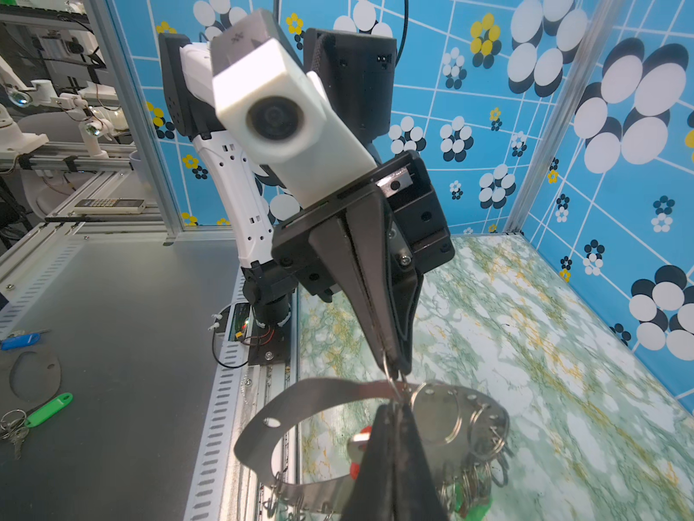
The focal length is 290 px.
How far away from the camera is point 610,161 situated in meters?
0.622

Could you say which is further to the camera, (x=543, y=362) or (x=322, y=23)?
(x=322, y=23)

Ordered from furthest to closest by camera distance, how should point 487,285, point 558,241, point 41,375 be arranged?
1. point 558,241
2. point 487,285
3. point 41,375

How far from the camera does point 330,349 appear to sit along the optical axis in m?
0.564

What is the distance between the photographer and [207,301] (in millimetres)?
642

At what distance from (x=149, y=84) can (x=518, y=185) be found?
96.9 cm

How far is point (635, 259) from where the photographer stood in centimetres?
57.9

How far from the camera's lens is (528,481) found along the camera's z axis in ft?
1.323

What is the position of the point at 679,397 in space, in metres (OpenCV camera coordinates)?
(0.679, 0.266, 0.508)

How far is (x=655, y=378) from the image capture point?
51.9cm

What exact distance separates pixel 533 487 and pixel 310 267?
0.470m

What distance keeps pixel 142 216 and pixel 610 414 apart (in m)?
1.121

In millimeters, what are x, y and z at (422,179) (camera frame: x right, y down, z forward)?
(46, -44, 165)

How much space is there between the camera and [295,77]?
0.121 m

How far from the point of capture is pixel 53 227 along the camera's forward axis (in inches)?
31.37

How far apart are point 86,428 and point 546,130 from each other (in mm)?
1131

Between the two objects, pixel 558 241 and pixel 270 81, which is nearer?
pixel 270 81
